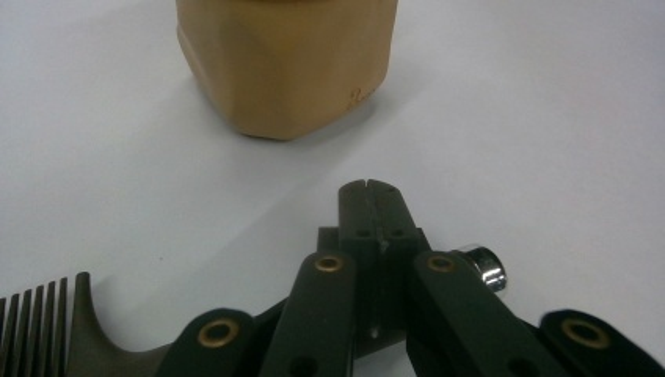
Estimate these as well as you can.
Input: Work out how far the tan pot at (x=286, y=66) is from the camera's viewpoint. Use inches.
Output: About 4.3 in from the camera.
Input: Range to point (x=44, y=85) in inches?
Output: Looks like 5.3 in.
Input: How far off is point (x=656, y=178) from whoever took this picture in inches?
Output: 6.8 in or so.
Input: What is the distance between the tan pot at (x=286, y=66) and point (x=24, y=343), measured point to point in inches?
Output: Estimated: 4.1 in.
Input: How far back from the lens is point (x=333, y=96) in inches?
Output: Around 5.1 in.
